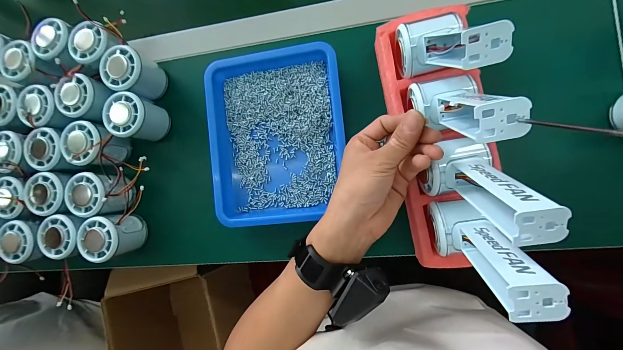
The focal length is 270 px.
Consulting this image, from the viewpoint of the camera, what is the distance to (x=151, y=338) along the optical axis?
1.921 feet

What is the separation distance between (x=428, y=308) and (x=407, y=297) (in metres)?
0.028

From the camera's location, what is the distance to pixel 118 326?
522mm

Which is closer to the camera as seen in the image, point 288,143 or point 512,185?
point 512,185

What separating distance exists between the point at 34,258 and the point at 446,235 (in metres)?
0.531

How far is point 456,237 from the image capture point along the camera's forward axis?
25.8cm

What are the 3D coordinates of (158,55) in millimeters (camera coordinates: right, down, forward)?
(-233, -183, 409)

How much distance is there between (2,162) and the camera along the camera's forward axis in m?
0.347

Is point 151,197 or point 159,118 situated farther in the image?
point 151,197

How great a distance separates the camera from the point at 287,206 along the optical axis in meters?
0.352

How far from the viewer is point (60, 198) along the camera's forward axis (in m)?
0.348

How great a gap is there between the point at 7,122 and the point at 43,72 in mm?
85

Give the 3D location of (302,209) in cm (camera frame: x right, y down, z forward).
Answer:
(-1.1, 4.6, 35.2)

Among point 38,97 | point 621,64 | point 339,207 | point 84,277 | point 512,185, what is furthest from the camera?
point 84,277

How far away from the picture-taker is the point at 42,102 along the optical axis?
1.142 ft

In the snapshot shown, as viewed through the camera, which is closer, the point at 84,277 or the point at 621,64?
the point at 621,64

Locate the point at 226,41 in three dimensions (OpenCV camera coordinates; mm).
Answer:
(-161, -252, 506)

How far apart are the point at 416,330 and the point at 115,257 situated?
0.377 metres

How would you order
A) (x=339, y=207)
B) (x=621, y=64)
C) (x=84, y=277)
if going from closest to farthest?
1. (x=339, y=207)
2. (x=621, y=64)
3. (x=84, y=277)

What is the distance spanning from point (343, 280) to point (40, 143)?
1.370ft

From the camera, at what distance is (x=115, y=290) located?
1.676 ft

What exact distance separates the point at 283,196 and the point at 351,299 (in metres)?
0.154

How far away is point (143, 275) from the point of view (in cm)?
54.6
